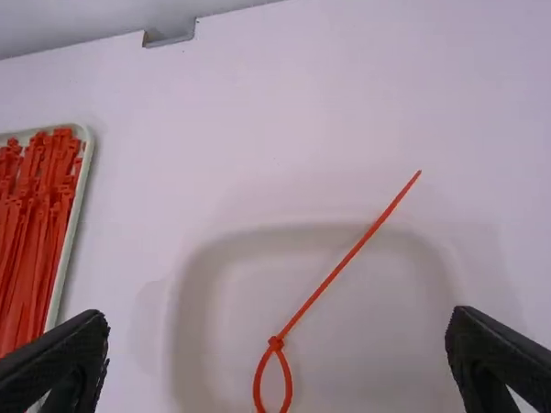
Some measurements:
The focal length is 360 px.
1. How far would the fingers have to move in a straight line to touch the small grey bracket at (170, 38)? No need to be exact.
41 cm
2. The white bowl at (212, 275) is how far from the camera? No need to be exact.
27 cm
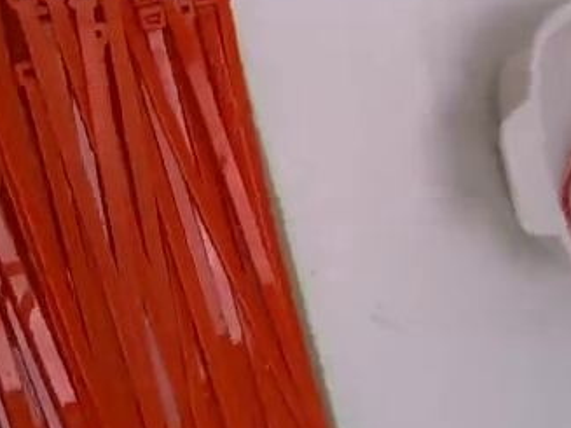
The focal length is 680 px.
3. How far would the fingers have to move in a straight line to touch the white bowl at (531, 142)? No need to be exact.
24 cm
